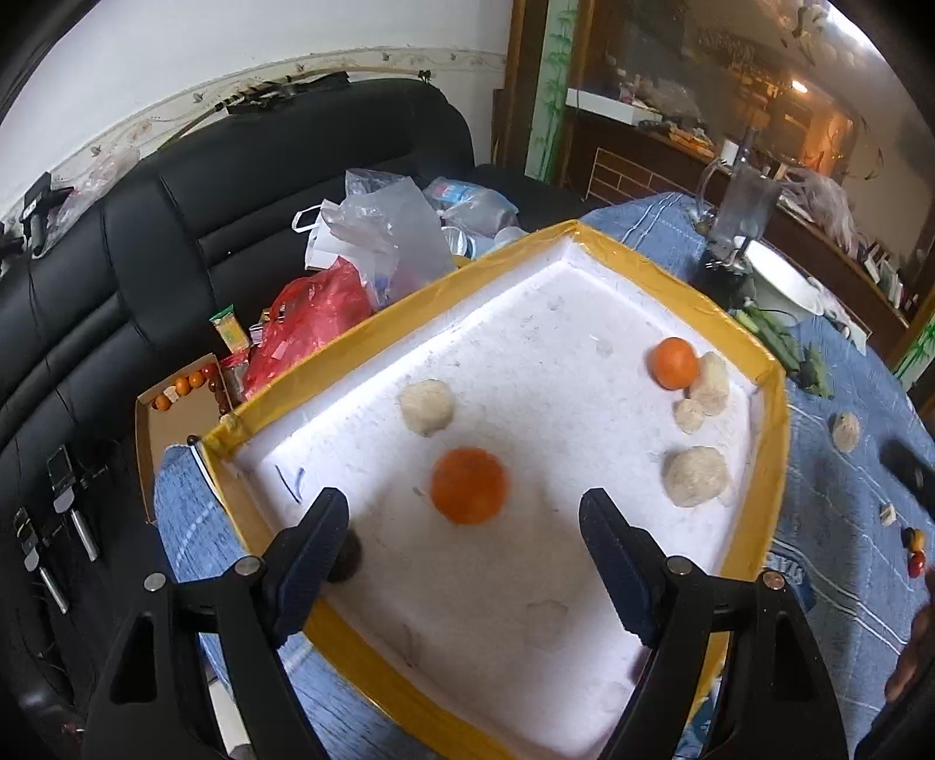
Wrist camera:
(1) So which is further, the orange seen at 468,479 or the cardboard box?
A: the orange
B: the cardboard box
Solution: B
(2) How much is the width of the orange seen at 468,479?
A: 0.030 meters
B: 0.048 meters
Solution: A
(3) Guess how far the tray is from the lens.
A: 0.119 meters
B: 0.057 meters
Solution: A
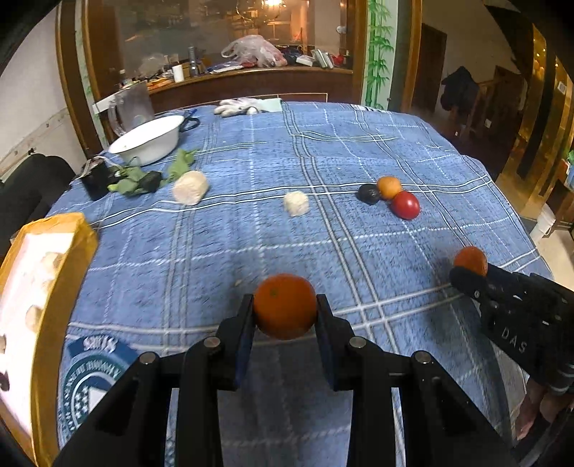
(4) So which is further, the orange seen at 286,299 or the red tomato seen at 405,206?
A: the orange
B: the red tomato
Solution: B
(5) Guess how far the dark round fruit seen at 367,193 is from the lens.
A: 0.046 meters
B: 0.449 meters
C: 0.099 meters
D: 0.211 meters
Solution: D
